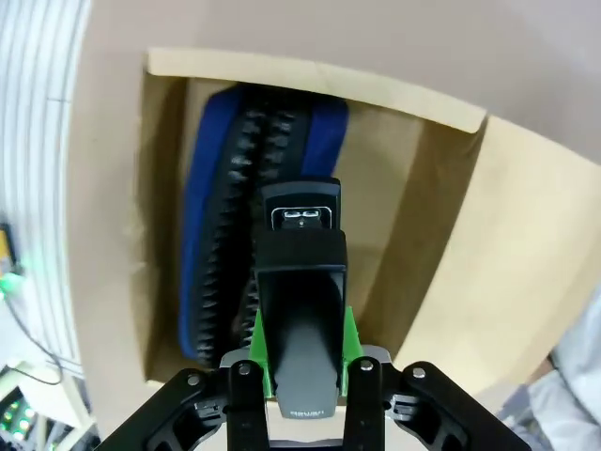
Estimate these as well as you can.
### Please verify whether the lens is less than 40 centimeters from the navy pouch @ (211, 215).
Yes.

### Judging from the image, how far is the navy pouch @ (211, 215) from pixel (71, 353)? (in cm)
About 56.8 centimeters.

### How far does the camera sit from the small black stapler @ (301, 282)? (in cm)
About 9.2 centimeters.

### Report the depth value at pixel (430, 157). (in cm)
About 22.6 centimeters.

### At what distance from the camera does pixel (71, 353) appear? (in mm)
About 510 millimeters.

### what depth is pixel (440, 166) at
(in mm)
About 208 millimeters.

